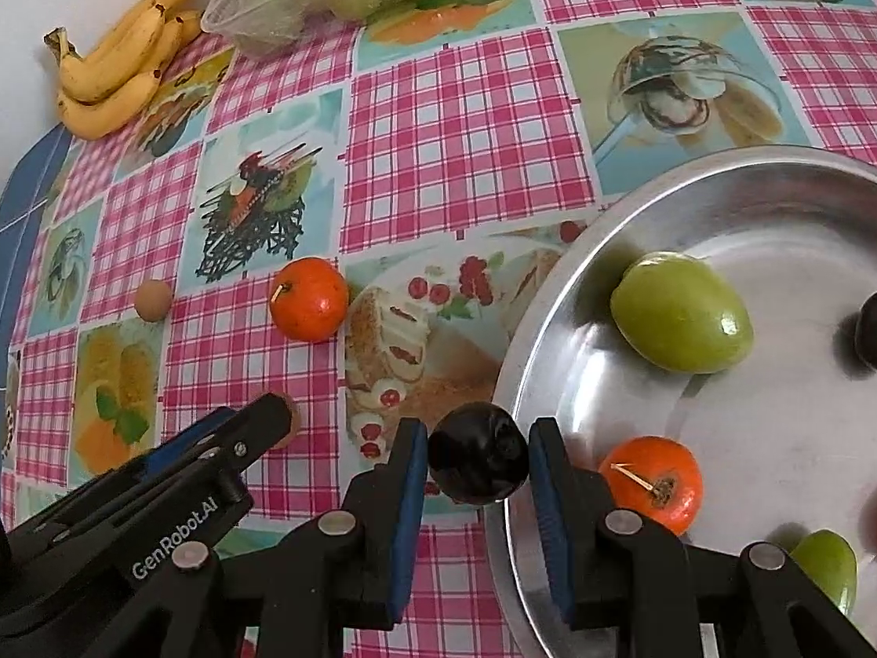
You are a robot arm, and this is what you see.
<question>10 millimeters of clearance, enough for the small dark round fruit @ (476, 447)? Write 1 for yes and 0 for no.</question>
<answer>0</answer>
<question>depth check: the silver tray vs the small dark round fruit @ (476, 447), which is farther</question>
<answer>The silver tray.</answer>
